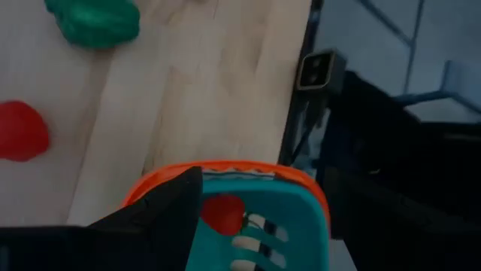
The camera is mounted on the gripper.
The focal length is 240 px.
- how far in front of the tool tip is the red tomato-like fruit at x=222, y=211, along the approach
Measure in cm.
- 10.0 centimetres
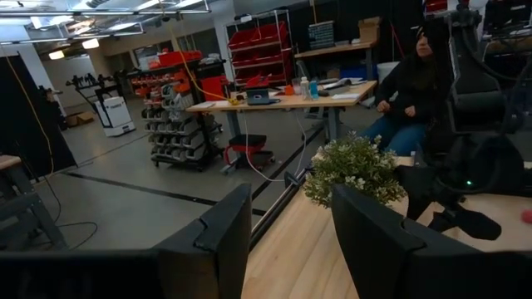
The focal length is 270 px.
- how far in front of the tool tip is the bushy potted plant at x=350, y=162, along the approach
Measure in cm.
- 37.7 centimetres
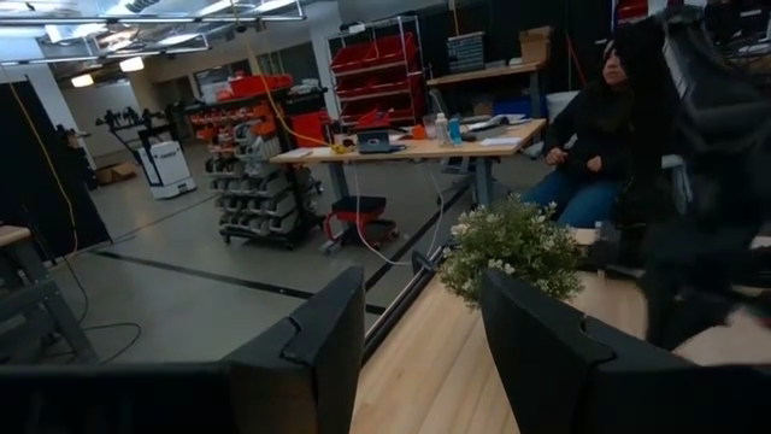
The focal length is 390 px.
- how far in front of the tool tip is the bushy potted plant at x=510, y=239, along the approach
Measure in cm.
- 37.4 centimetres
